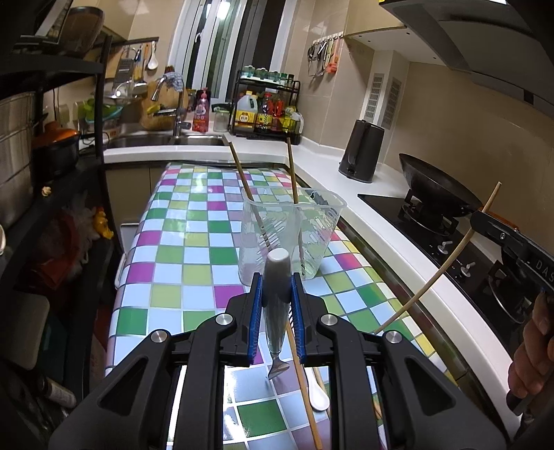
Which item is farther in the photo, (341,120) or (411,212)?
(341,120)

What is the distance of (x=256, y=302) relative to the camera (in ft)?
0.30

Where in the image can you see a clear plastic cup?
(292, 235)

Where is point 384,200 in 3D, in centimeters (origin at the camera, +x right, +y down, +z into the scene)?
(36.4, -8.4, 66.2)

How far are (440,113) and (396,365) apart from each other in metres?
1.11

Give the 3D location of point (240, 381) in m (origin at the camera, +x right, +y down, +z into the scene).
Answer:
(-0.044, 0.187, 0.202)

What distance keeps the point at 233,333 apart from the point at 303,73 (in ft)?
4.89

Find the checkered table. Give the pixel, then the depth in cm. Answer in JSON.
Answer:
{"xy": [180, 256], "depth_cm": 35.4}

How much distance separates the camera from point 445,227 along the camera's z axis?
0.56m

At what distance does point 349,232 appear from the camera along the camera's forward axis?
22.12 inches

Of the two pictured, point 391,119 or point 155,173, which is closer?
point 155,173

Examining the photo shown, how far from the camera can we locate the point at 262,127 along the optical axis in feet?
3.92

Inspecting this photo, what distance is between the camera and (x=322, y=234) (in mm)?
328

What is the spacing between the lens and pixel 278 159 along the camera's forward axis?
2.980ft

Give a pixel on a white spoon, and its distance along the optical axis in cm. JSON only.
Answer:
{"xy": [316, 391], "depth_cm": 19.5}

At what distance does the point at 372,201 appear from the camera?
62.5cm

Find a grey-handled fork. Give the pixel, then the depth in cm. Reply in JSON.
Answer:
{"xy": [276, 287], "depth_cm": 10.9}

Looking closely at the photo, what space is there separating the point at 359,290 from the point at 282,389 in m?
0.23

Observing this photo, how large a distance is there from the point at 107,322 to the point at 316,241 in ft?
2.86

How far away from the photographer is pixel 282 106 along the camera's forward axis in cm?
119.7
